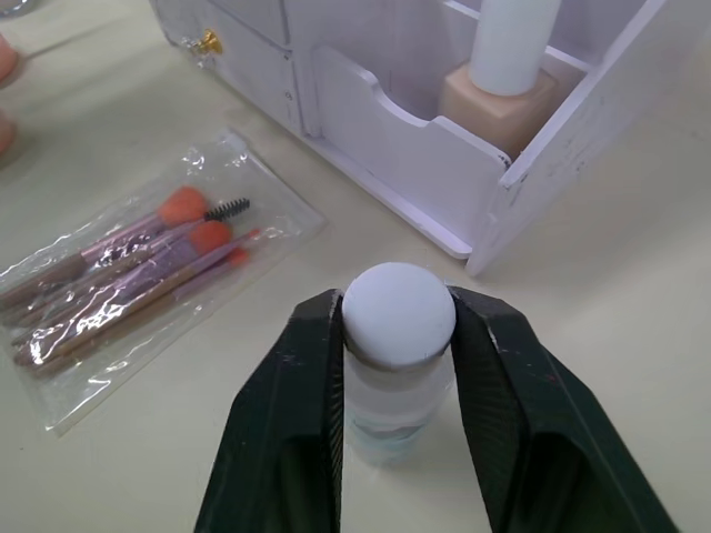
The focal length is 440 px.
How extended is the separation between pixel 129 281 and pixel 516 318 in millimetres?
186

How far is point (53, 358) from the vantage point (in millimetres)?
191

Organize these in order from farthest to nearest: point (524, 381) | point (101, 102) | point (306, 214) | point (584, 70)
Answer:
point (101, 102), point (306, 214), point (584, 70), point (524, 381)

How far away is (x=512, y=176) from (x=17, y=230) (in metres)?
0.247

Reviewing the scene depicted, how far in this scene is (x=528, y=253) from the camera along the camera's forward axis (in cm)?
21.8

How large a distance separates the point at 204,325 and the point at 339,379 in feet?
0.461

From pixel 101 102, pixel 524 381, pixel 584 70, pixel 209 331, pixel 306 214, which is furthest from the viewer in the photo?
pixel 101 102

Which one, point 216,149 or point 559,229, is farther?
point 216,149

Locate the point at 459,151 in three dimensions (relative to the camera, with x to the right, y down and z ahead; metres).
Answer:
(0.038, -0.041, 0.166)

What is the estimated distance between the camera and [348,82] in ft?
0.632

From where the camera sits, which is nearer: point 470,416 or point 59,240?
point 470,416

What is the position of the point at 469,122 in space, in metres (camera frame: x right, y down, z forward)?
(0.045, -0.055, 0.175)

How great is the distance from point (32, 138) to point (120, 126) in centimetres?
5.3

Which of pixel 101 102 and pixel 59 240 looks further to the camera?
pixel 101 102

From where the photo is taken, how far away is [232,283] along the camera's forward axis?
0.211m

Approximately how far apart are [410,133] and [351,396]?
0.117 m

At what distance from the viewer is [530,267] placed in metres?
0.214

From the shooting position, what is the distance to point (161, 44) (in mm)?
315

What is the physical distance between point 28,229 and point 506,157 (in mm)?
240

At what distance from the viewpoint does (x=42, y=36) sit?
324 mm

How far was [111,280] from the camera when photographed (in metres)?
0.208

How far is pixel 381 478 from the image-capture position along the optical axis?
16.2 cm

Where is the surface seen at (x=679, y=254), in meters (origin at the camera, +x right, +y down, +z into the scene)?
(0.160, -0.003, 0.216)
